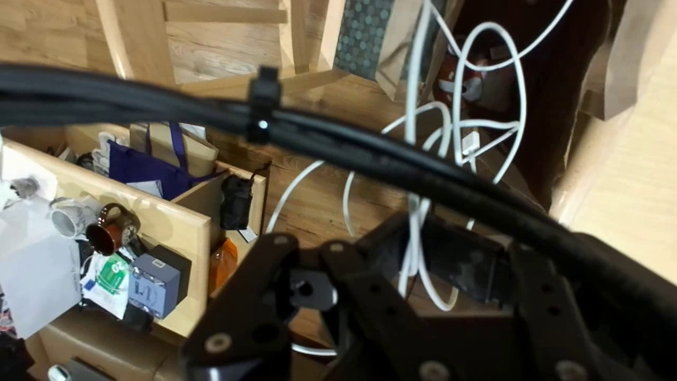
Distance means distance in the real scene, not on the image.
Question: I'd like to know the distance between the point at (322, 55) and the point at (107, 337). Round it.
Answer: Approx. 1.5 m.

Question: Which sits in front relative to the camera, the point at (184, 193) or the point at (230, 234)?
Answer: The point at (184, 193).

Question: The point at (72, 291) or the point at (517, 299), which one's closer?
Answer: The point at (517, 299).

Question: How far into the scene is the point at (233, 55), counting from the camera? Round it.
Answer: Approx. 1.4 m.

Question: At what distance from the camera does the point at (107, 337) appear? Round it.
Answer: Approx. 1.6 m.

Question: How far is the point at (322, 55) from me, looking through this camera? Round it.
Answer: Approx. 0.8 m.

